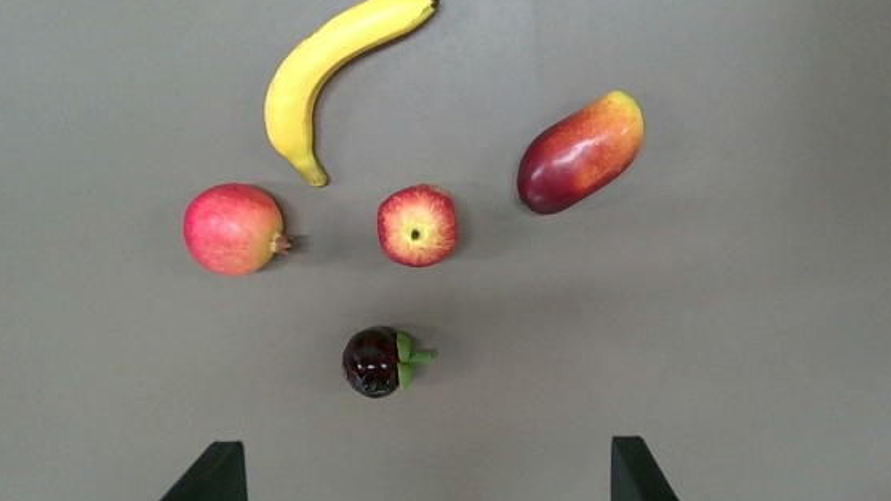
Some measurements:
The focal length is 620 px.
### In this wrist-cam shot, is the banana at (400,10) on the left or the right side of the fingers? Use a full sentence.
In the photo, the banana at (400,10) is found to the left of the gripper.

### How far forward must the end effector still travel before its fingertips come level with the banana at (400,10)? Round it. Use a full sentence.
The forward offset of the banana at (400,10) from the gripper's fingertips along the gripper's axis is 0.34m.

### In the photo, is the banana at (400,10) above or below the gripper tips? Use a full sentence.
In the photo, the banana at (400,10) is above the gripper tips.

